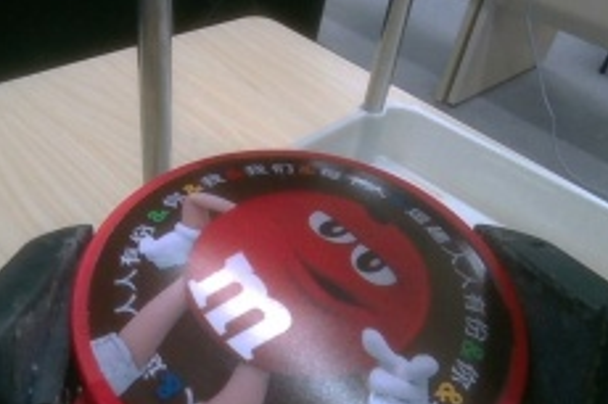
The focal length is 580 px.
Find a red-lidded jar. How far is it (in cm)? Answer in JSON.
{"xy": [302, 328], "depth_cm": 8.0}
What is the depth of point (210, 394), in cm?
7.3
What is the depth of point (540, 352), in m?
0.081
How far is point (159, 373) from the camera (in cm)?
7.5
